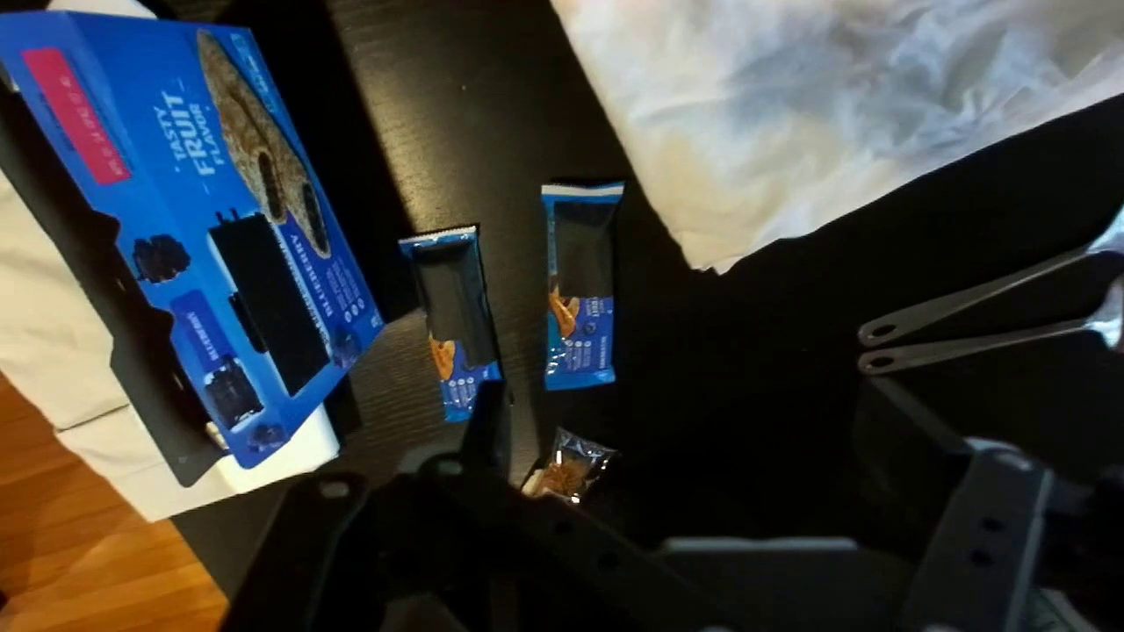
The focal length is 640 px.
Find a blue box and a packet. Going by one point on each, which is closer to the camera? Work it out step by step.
Blue box: at (146, 90), depth ~ 27.8 cm
Packet: at (580, 207), depth ~ 41.6 cm
Comparison: 27.8 < 41.6
Closer: blue box
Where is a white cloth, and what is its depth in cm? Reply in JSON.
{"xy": [786, 104], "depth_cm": 37.4}
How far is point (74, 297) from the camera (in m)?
0.419
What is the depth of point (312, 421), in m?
0.441
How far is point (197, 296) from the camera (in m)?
0.281
